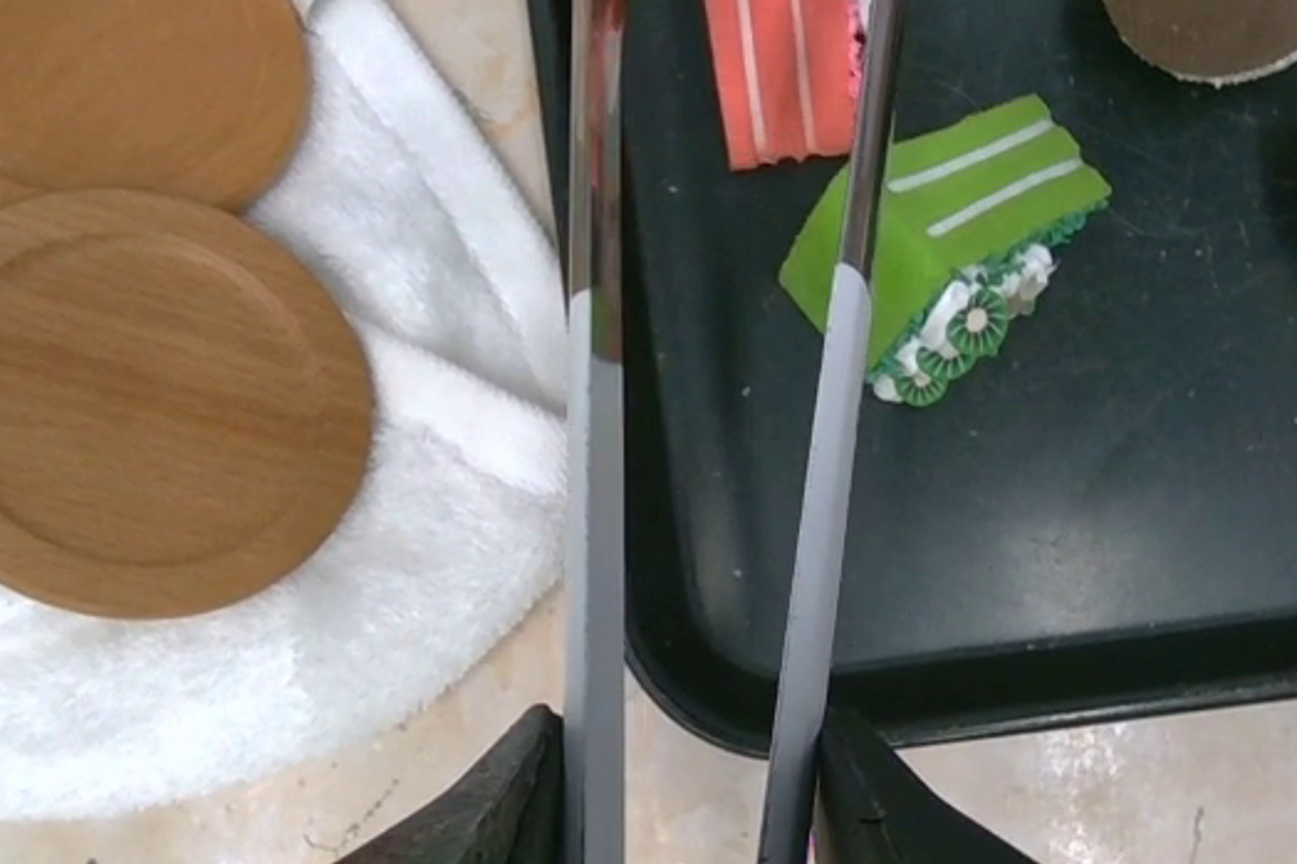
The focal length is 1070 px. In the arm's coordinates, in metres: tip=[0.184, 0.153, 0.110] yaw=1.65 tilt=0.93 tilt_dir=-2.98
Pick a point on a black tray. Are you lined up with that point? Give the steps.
Black tray: pixel (1266, 491)
Going straight down, the gripper lands at: (752, 693)
Offset right in the image ≈ 0.115 m
Offset up in the image ≈ 0.046 m
Image right, in the arm's axes = (cos(yaw), sin(yaw)) = (cos(1.65), sin(1.65)) = (-0.079, 0.997)
Image up, in the arm's axes = (-sin(yaw), cos(yaw)) = (-0.997, -0.079)
Move = offset right × image right + offset up × image up = 0.115 × (-0.079, 0.997) + 0.046 × (-0.997, -0.079) = (-0.055, 0.111) m
Goal = tip + move = (0.184, 0.153) + (-0.055, 0.111) = (0.129, 0.264) m
Distance to move = √((-0.055)² + 0.111²) = 0.124 m
Lined up (within 0.02 m)? 0.124 ≥ 0.02, so no
